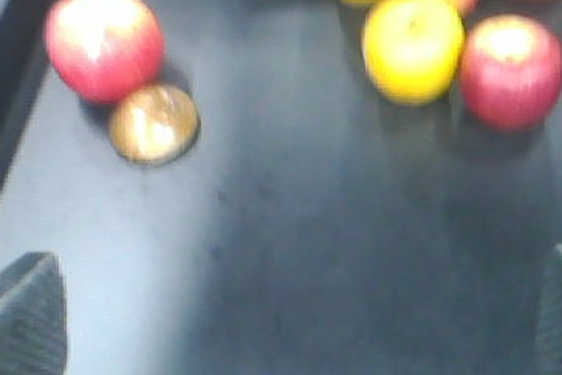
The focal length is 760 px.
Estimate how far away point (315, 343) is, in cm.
49.8
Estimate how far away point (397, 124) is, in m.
0.617
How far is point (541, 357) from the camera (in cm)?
12.0
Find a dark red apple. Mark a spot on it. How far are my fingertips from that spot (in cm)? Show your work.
Where the fingertips would meet: pixel (302, 298), depth ≈ 12.0 cm
Dark red apple: pixel (104, 41), depth ≈ 60.7 cm
Ahead = object depth − fingertip depth = 60.7 − 12.0 = 48.7 cm
Right of the fingertips ≈ -15.6 cm
Down from the fingertips ≈ -8.2 cm
Straight-line distance = √(ahead² + right² + down²) = √(48.7² + (-15.6)² + (-8.2)²) = 51.8 cm
